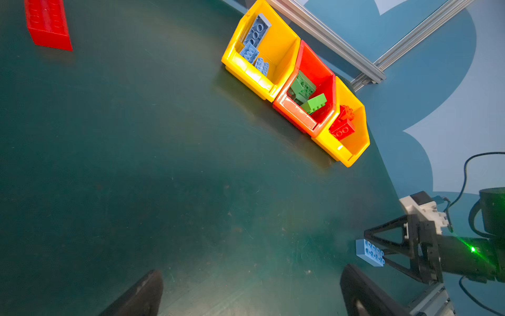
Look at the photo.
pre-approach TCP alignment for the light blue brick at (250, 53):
Right 0.8 centimetres, up 13.1 centimetres.
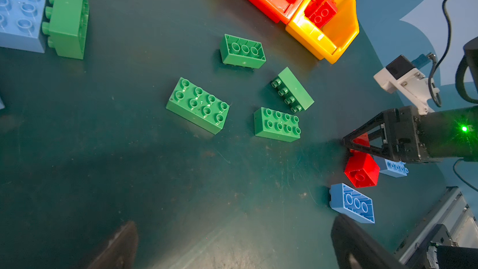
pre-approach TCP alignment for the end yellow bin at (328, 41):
Right 18.6 centimetres, up 4.1 centimetres.
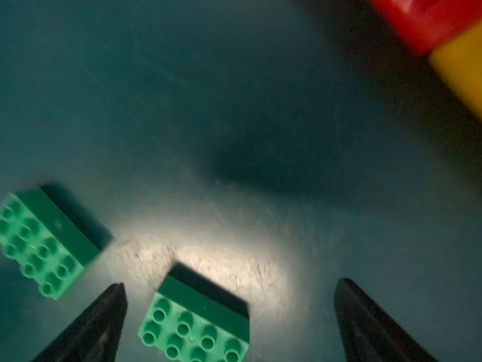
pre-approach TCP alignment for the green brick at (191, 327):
Left 1.6 centimetres, down 6.1 centimetres.
